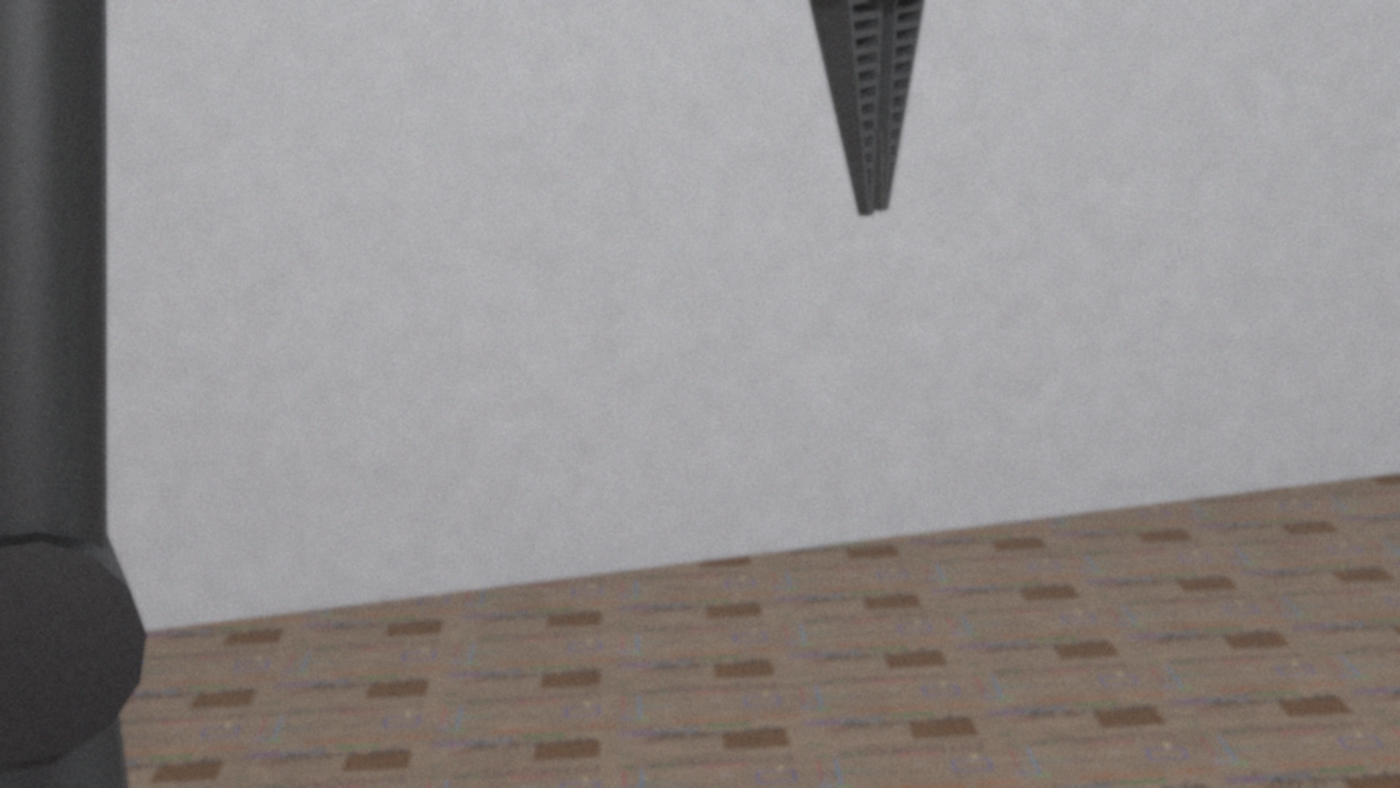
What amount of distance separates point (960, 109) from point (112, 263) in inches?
59.64

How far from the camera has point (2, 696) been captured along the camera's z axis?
686 millimetres

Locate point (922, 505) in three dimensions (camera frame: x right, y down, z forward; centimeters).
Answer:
(42.2, 21.2, 379.1)

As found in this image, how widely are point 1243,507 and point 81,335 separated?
3431 mm

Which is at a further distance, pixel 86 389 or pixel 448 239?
pixel 448 239

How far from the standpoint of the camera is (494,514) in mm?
3578

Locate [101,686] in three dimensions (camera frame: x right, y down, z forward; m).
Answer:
(-0.209, 0.102, 0.699)

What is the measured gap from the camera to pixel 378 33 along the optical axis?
3.342 meters

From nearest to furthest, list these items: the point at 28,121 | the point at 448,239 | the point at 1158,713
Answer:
the point at 28,121 → the point at 1158,713 → the point at 448,239

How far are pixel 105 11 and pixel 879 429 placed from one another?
10.162 ft

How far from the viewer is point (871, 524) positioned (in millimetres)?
3773

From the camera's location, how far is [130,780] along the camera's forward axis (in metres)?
2.854

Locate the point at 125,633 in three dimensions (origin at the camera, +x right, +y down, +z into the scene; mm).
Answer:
(-201, 84, 698)

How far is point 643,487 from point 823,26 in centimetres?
270.8

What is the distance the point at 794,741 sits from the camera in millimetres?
2884

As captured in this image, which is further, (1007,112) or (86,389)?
(1007,112)

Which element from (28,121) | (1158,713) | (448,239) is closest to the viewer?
(28,121)

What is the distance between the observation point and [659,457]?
3.634 metres

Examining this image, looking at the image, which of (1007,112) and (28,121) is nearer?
(28,121)

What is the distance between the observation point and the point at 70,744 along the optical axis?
69.9 cm

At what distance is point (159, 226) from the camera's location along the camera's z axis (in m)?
3.320

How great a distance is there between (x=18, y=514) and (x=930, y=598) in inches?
112.07
